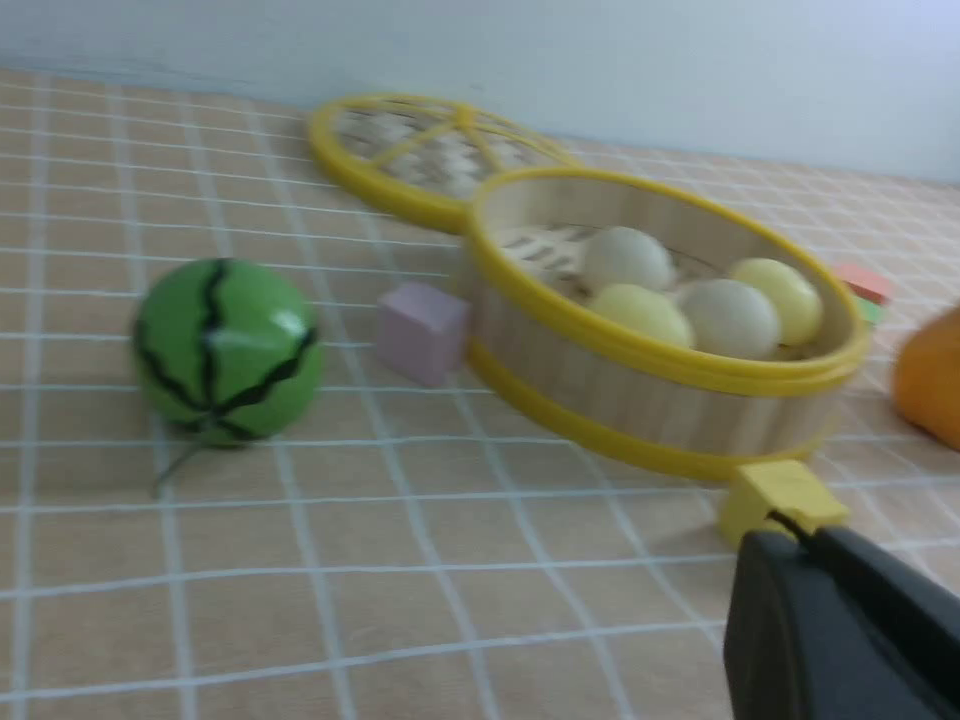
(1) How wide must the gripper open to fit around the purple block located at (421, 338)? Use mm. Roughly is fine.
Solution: 47 mm
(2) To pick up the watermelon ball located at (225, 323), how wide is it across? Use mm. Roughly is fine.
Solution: 73 mm
